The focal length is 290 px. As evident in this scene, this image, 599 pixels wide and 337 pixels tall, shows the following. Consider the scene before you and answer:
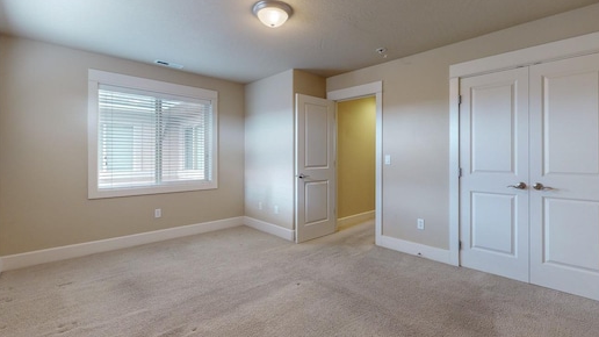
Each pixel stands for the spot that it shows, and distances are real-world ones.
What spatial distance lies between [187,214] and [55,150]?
1.79 m

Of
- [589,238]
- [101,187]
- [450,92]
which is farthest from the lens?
[101,187]

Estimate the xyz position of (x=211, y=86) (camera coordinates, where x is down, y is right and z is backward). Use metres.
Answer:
(-1.32, -1.40, -4.66)

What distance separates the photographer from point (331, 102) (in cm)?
448

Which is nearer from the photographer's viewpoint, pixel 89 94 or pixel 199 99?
pixel 89 94

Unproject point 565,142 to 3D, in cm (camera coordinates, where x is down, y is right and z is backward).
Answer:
(-23, 234, -252)

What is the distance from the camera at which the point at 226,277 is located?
2972mm

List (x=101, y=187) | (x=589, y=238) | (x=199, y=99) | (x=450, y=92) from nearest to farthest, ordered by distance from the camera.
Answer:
(x=589, y=238), (x=450, y=92), (x=101, y=187), (x=199, y=99)

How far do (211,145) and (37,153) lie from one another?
2.09 metres

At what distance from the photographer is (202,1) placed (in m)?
2.36

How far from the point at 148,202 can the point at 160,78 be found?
175 cm

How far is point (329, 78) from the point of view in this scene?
178 inches

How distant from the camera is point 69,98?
3.45 metres

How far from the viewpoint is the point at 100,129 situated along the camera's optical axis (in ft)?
12.2

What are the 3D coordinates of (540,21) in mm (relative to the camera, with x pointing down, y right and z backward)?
(-1348, 2205, -2587)

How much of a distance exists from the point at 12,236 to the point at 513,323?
473 centimetres

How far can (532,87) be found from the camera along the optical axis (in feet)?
8.77

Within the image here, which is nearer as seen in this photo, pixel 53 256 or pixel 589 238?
pixel 589 238

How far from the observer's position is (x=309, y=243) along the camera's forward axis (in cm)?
410

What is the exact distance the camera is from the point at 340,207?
5013 mm

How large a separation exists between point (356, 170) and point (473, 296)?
9.79ft

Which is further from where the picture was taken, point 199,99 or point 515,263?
point 199,99

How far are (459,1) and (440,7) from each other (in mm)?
142
